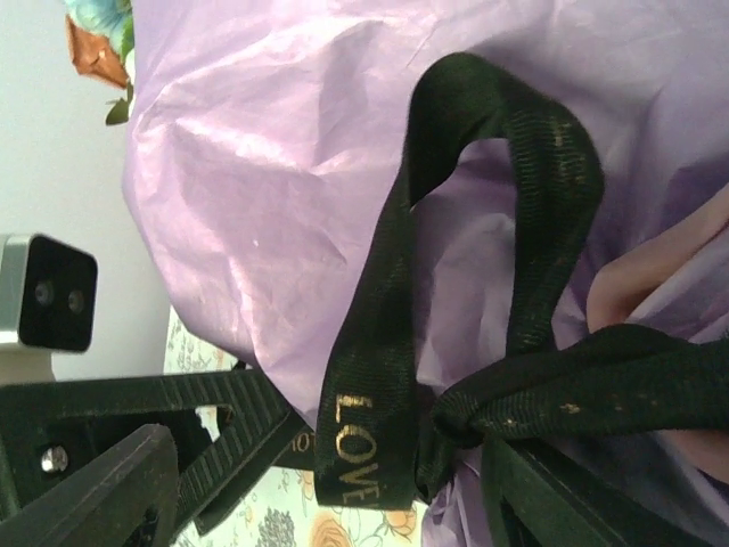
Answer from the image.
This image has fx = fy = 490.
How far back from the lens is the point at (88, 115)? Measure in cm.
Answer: Somewhere near 50.7 centimetres.
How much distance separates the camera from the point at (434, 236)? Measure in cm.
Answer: Looks like 12.1 centimetres.
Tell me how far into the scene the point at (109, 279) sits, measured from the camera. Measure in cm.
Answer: It's 51.0 centimetres away.
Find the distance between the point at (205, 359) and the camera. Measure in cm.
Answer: 39.7 centimetres or so.
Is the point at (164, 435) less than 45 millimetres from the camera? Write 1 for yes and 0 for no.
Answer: 0
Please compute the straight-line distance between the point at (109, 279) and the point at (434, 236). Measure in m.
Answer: Close to 0.489 metres.
